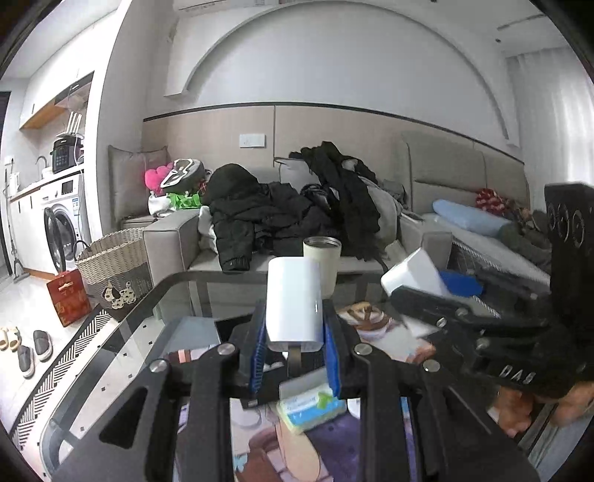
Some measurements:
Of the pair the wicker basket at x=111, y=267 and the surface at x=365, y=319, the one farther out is the wicker basket at x=111, y=267.
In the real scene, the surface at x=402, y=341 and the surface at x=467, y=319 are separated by 32 cm, point to point.
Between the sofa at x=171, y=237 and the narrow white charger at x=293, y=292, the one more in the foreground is the narrow white charger.
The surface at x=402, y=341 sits 36 cm from the camera.
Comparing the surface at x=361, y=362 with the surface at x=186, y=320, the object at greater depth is the surface at x=186, y=320.
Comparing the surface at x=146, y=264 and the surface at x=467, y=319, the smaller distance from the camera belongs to the surface at x=467, y=319.
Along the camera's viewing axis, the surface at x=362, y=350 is 8 cm out.
